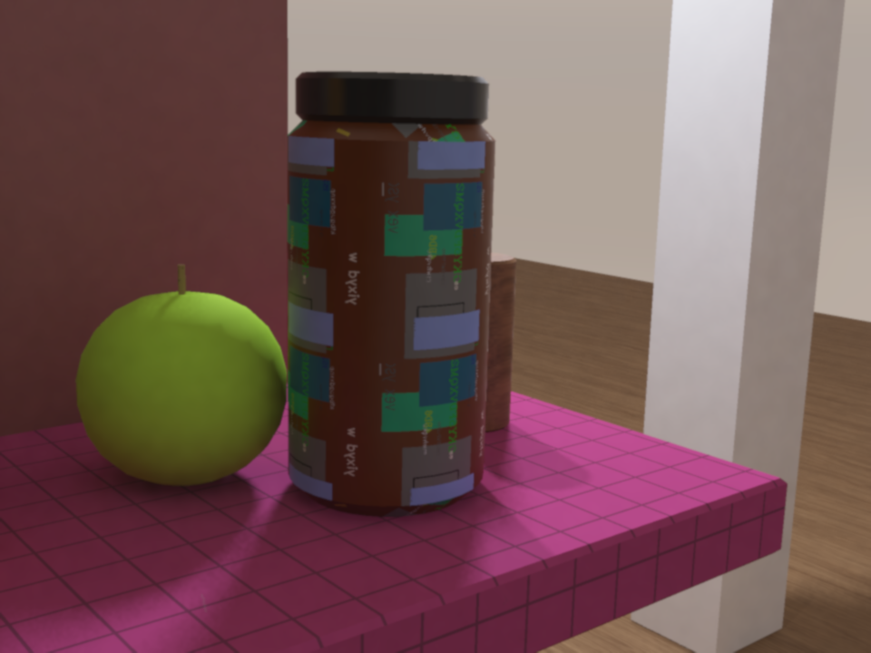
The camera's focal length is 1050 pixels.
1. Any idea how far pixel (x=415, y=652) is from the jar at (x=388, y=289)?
It's about 10.7 centimeters.
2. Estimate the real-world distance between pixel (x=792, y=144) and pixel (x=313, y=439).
They're about 152.6 centimeters apart.
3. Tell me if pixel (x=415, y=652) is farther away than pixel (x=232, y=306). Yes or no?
No.
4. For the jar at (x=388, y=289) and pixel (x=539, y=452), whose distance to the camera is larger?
Pixel (x=539, y=452) is deeper.
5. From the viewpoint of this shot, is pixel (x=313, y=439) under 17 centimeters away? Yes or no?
No.
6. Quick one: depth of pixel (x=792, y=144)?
That's 169.6 centimeters.
